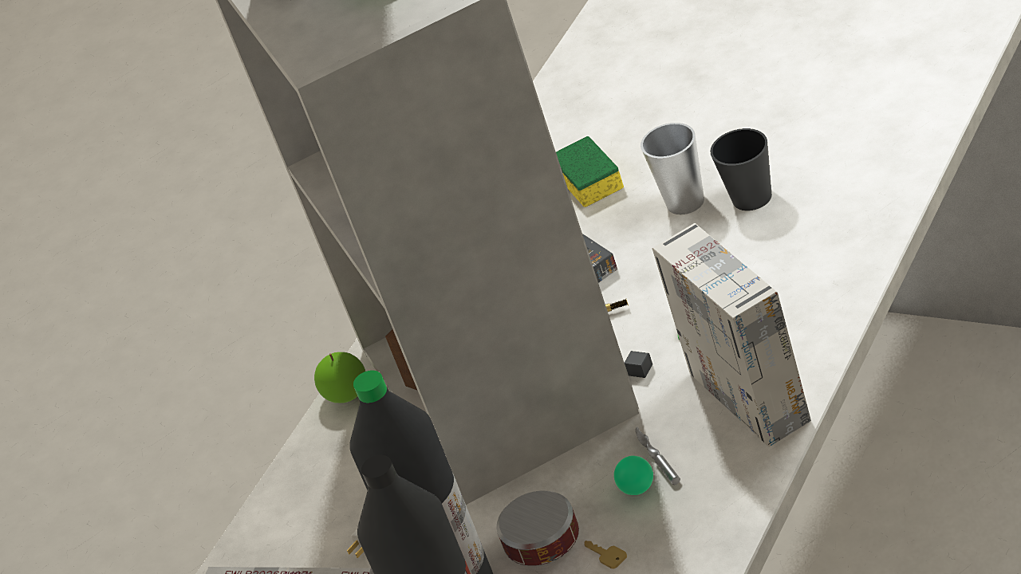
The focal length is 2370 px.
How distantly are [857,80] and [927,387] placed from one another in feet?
3.394

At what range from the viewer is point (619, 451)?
8.655 feet

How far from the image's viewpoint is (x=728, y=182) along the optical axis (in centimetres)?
286.5

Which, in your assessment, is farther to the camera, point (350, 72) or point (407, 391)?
point (407, 391)

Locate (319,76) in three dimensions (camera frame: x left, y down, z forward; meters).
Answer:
(0.184, -0.203, 2.281)

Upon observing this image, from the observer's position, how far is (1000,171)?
3763mm

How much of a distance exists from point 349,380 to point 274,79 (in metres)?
0.384

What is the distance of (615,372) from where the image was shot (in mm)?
2629

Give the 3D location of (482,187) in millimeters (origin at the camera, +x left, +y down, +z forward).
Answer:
(29, -101, 2423)

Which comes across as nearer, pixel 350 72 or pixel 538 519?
pixel 350 72

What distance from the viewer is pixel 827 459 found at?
152.52 inches

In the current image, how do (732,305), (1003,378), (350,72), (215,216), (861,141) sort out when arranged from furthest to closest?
1. (215,216)
2. (1003,378)
3. (861,141)
4. (732,305)
5. (350,72)

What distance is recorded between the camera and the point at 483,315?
8.236 ft

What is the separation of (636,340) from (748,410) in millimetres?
235

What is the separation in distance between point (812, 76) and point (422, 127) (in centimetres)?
86.1

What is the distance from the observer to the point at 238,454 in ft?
14.030

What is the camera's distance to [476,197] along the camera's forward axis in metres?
2.427
